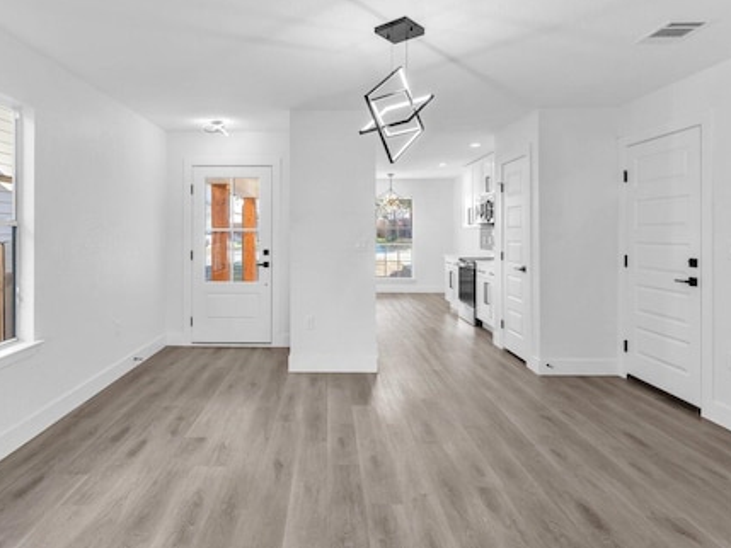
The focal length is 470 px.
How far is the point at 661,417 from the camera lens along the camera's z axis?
3.75 metres

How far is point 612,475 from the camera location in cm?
282

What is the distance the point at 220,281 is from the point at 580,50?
4.15 metres

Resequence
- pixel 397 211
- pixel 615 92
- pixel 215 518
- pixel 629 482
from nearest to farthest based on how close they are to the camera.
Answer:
pixel 215 518, pixel 629 482, pixel 615 92, pixel 397 211

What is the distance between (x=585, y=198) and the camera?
465 centimetres

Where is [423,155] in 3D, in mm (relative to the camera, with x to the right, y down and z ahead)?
(858, -1851, 7247)

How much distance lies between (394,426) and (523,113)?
3289mm

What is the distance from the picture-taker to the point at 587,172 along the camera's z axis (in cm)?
464

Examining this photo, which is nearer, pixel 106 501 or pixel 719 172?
pixel 106 501

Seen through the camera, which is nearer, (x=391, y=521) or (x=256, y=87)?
(x=391, y=521)

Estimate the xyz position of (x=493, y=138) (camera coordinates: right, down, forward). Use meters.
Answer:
(1.61, -1.77, 6.13)

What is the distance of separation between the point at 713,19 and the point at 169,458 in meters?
4.00

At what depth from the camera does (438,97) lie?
13.5 ft

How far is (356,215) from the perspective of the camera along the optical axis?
4.51 m

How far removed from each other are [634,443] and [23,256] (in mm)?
4138

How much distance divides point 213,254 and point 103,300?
5.48 feet

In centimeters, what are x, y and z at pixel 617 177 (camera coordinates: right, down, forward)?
(234, -93, 463)

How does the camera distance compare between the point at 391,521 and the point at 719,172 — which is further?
the point at 719,172

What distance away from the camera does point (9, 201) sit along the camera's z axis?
275cm

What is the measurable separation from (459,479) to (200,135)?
448 centimetres

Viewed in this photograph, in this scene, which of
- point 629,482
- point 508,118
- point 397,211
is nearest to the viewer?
point 629,482

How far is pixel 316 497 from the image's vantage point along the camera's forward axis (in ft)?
7.95

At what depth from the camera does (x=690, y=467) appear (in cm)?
298
